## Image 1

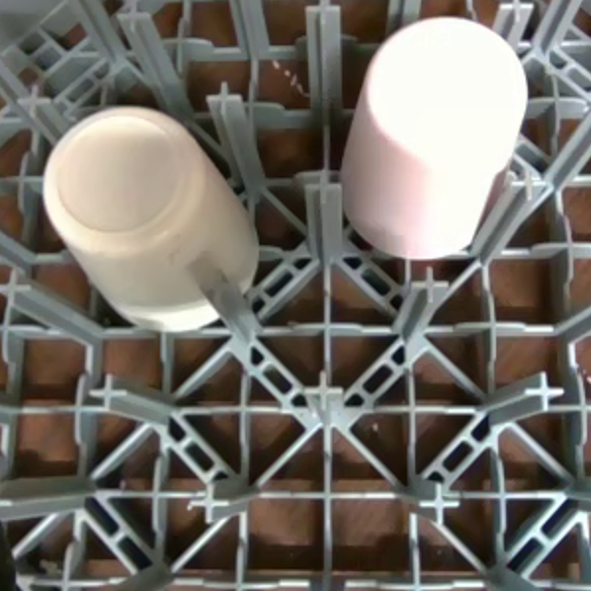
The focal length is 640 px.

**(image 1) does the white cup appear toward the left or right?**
left

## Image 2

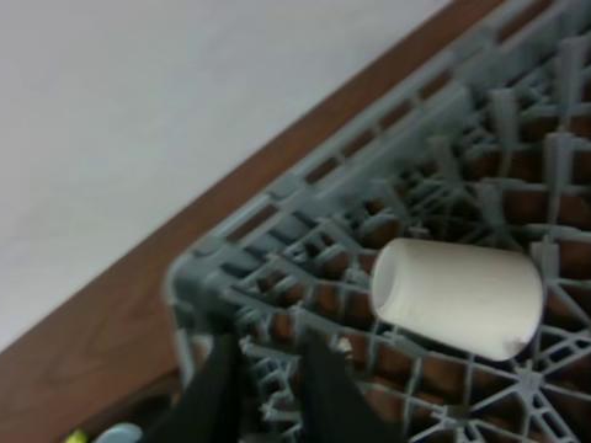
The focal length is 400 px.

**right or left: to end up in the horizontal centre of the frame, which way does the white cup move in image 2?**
left

